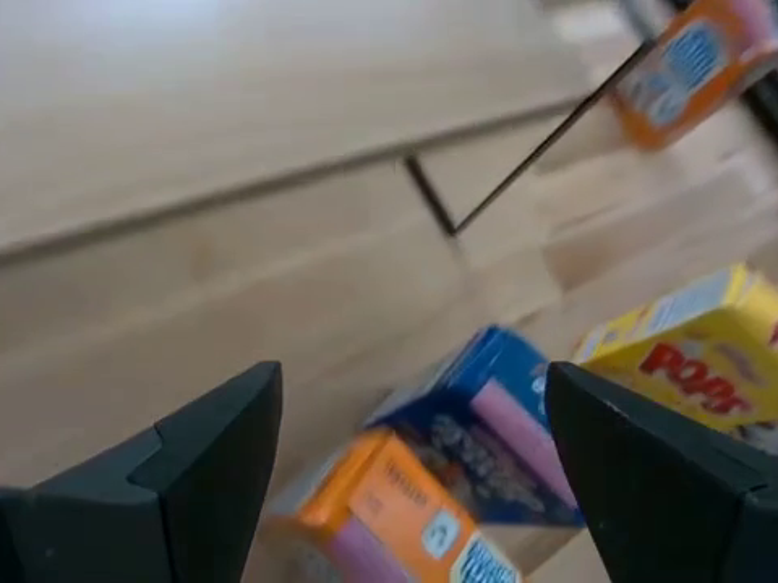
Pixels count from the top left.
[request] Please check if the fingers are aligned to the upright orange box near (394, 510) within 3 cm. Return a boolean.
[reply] False
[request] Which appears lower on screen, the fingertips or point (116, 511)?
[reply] Point (116, 511)
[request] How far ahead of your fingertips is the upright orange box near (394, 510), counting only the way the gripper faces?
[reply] 0.035 m
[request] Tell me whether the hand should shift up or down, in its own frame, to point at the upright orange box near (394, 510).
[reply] Down
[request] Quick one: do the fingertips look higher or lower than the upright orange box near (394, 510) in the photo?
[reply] Higher
